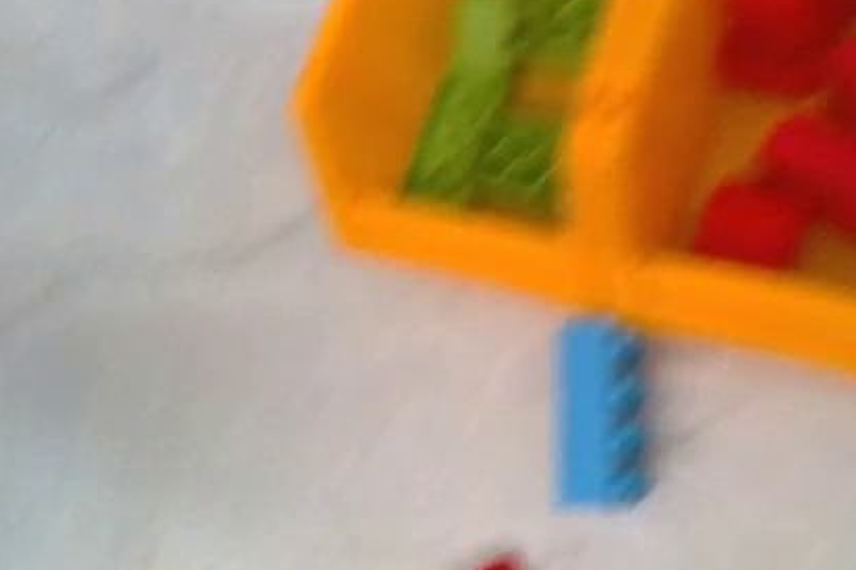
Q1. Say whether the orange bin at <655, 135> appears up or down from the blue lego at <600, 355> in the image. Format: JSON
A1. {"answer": "up"}

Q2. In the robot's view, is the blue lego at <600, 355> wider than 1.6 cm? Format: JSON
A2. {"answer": true}

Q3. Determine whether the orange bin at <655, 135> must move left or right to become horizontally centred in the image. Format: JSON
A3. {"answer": "left"}

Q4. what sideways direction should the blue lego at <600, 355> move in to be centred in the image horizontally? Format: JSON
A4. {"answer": "left"}

